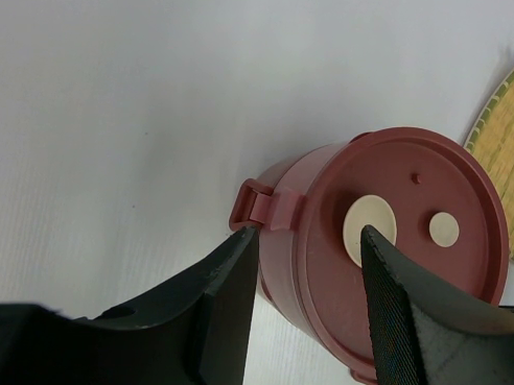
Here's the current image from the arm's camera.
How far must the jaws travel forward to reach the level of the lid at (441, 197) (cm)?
Around 8 cm forward.

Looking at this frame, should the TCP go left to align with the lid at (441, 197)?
no

